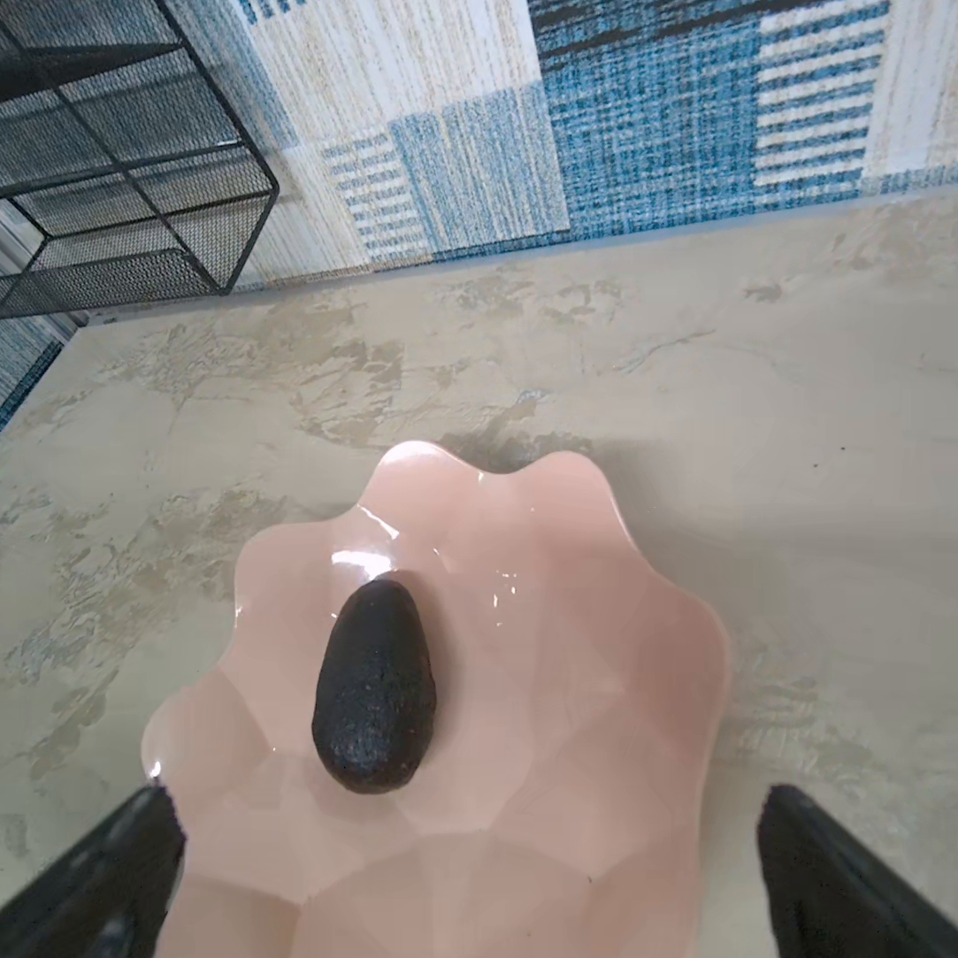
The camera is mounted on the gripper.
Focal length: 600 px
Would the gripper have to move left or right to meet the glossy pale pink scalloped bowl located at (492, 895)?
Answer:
right
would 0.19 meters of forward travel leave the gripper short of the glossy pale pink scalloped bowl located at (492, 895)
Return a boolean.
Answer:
false
